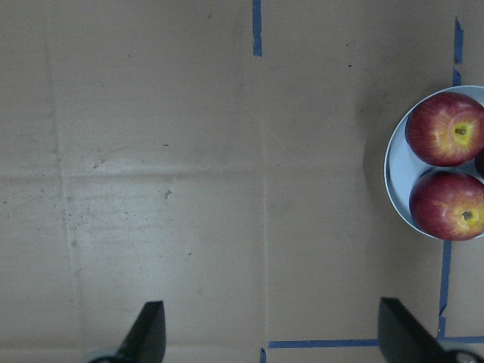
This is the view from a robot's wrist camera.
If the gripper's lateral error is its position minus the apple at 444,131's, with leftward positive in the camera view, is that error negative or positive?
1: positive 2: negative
1: positive

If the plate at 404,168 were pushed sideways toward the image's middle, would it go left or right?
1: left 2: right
1: left

